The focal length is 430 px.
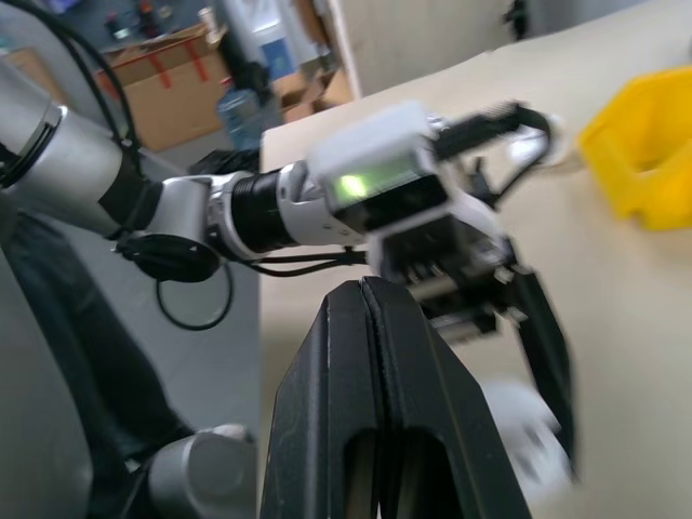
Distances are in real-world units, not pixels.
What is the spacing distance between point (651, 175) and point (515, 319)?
0.639 ft

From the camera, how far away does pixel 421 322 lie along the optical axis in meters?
0.074

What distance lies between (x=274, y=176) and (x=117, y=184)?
0.351 ft

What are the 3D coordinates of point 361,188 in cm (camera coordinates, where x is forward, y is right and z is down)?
(15.5, 0.8, -2.5)

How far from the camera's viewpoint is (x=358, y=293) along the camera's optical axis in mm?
84

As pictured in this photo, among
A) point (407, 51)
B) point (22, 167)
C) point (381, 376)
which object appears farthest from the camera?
point (407, 51)

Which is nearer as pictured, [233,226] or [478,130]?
[478,130]

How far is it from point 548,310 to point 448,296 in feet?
0.136

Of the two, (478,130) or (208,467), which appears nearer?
(478,130)

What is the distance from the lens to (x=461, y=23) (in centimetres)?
94.0

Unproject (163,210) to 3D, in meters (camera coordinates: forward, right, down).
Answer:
(0.306, -0.126, -0.035)

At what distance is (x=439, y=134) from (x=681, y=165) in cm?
21.7

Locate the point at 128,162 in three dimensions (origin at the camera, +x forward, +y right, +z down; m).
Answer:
(0.298, -0.148, -0.068)

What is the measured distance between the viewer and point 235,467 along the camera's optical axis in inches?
16.77

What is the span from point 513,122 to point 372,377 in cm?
15.1

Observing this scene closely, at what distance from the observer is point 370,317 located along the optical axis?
78 millimetres

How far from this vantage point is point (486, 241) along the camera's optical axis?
0.598 feet

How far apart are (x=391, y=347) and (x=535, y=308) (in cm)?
12.5

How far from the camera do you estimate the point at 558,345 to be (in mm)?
162

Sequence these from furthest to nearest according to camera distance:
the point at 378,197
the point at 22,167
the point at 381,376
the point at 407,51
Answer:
1. the point at 407,51
2. the point at 22,167
3. the point at 378,197
4. the point at 381,376

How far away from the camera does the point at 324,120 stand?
0.708 m

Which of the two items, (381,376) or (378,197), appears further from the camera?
(378,197)

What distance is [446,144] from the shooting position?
16.7cm
